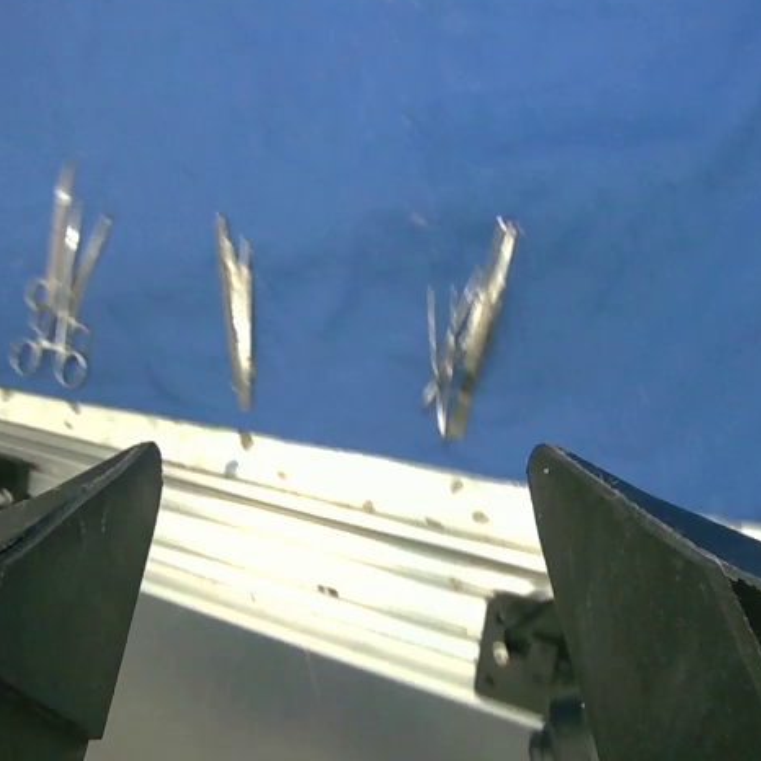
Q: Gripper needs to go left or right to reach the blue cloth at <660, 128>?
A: right
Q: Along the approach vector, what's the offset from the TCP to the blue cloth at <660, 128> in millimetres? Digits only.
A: 265
